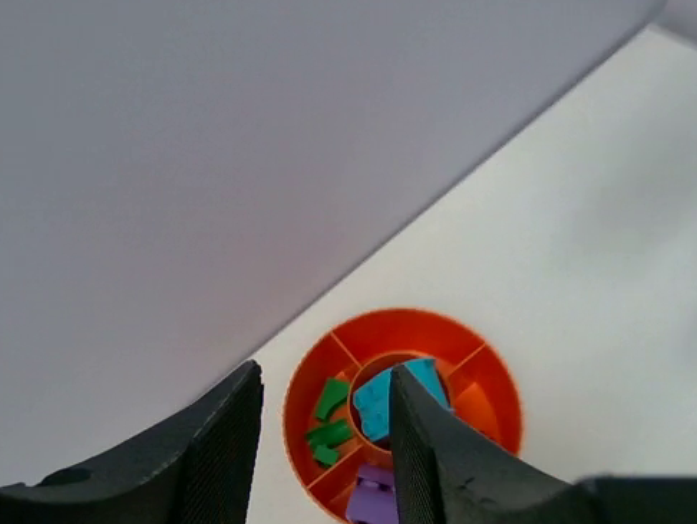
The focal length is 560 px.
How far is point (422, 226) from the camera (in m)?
0.543
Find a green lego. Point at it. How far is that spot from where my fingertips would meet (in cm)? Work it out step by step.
Where the fingertips would meet: pixel (322, 372), depth ≈ 14.9 cm
Green lego: pixel (336, 391), depth ≈ 40.7 cm
Forward = object depth − fingertip depth = 40.7 − 14.9 = 25.8 cm
Right of the fingertips ≈ 0.0 cm
Down from the fingertips ≈ 4.5 cm
Distance = √(forward² + right² + down²) = √(25.8² + 0.0² + 4.5²) = 26.2 cm
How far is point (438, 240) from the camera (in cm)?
53.2
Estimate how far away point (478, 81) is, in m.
0.469
